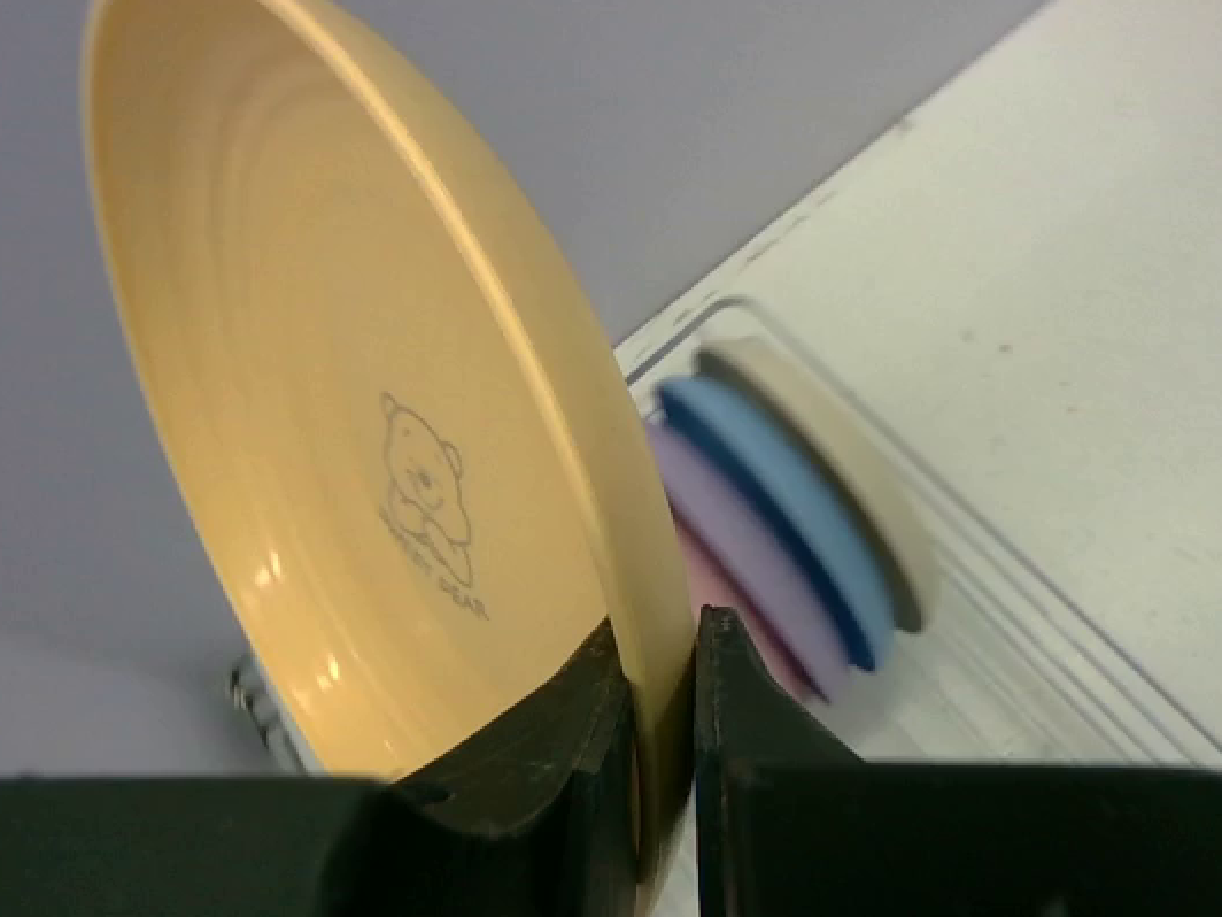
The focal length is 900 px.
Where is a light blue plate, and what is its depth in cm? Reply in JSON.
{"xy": [733, 433], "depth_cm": 41.1}
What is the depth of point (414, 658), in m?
0.220
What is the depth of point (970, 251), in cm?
64.1
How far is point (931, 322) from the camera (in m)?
0.629
